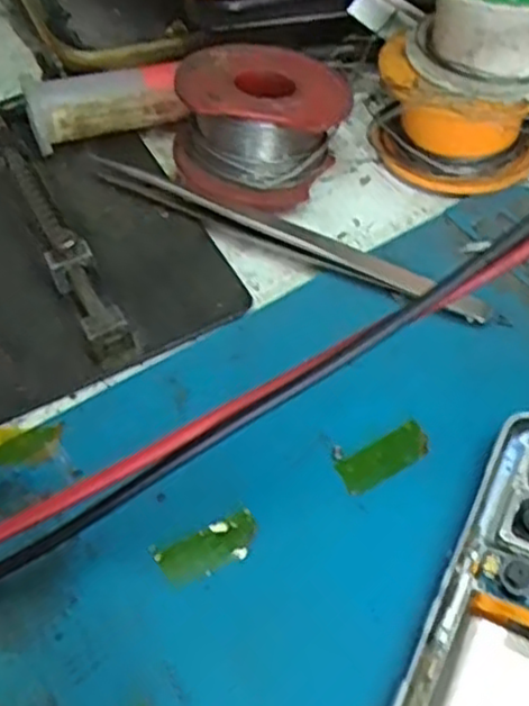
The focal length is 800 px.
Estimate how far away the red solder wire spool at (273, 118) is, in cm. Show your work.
Opposite edges: (176, 94), (353, 94)
Actual span across the view ≈ 5.3 cm
Span in the image = 353 − 176 = 177 px
Distance from the camera = focal length × actual span / span in the image = 800 × 5.3 / 177 = 24.0 cm
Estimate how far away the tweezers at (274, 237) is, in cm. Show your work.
Opposite edges: (90, 158), (491, 318)
Actual span across the view ≈ 12.6 cm
Span in the image = √((491 − 90)² + (318 − 158)²) = 432 px
Distance from the camera = focal length × actual span / span in the image = 800 × 12.6 / 432 = 23.3 cm
